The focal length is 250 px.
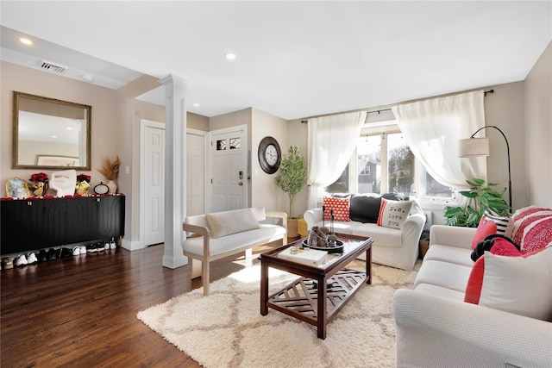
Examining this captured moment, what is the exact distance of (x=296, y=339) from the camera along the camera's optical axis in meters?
1.68

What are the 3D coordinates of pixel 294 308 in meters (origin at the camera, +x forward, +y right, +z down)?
(1.98, 0.15, 1.00)

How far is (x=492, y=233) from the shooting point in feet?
6.11

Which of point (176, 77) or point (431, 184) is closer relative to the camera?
point (176, 77)

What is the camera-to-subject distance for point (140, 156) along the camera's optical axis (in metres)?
3.92

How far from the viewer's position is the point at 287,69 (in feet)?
9.28

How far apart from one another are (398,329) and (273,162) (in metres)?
3.90

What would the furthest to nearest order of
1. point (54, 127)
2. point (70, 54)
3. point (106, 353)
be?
point (54, 127) > point (70, 54) > point (106, 353)

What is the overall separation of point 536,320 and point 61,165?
504 cm

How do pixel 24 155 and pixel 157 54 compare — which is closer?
pixel 157 54

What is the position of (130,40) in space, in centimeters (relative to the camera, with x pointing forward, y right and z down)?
(224, -131, -130)

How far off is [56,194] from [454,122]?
5794mm

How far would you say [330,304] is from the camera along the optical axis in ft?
6.56

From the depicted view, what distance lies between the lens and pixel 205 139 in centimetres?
504

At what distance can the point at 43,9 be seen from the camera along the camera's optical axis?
184 centimetres

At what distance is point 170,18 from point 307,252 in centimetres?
219

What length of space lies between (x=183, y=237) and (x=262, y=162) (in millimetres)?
1922

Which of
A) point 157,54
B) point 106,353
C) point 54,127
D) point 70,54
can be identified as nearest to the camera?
point 106,353

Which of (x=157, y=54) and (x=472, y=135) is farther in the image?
(x=472, y=135)

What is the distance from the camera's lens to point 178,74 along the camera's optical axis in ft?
9.87

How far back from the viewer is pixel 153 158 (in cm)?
417

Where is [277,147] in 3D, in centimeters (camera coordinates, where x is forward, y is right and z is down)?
(489, 3, -72)

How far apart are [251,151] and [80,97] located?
280cm
